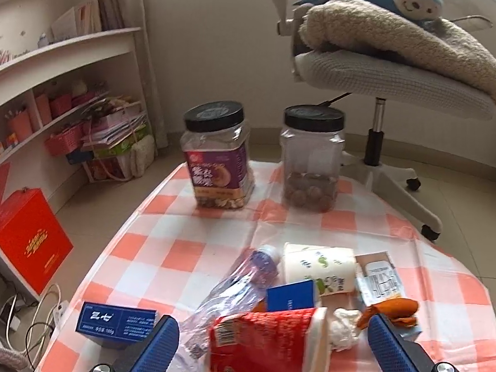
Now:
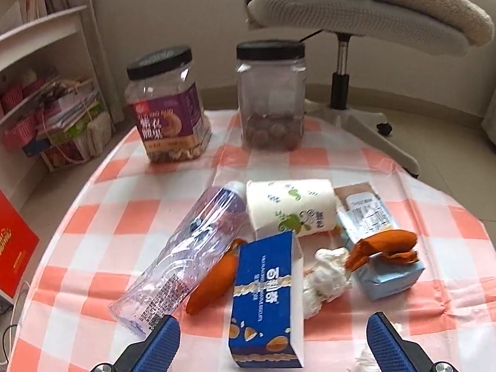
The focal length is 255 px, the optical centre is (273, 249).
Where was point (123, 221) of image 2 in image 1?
[169, 257]
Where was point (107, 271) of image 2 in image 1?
[152, 299]
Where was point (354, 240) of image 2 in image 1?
[367, 303]
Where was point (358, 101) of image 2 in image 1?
[391, 153]
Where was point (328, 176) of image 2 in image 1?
[353, 243]
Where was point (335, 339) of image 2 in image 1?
out of view
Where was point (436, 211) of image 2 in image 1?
[444, 278]
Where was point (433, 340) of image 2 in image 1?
out of view
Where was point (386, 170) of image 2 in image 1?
[405, 238]
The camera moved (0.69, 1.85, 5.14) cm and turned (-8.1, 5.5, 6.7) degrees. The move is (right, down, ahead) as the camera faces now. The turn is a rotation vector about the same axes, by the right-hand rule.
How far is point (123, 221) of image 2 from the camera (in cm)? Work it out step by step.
Match in image 1: (169, 257)
Lens distortion: too large to triangulate
Depth by eye ~ 28.6 cm
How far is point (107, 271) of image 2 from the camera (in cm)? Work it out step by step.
Match in image 1: (152, 299)
Lens distortion: too large to triangulate
Depth by eye ~ 24.3 cm
